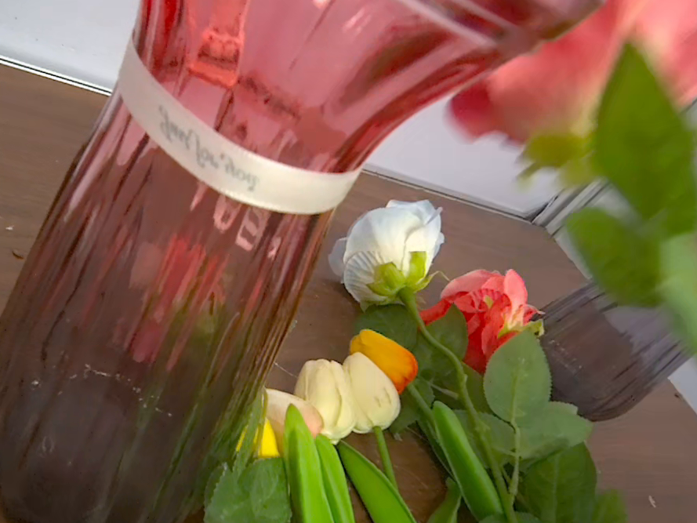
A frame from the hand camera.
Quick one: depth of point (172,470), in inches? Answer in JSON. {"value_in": 6.2}
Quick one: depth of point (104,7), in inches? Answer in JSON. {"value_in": 16.2}
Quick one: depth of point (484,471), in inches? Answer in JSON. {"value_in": 12.8}
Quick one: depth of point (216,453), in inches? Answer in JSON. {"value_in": 6.6}
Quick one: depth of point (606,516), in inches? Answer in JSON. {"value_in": 12.9}
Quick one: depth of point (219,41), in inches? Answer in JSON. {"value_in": 3.7}
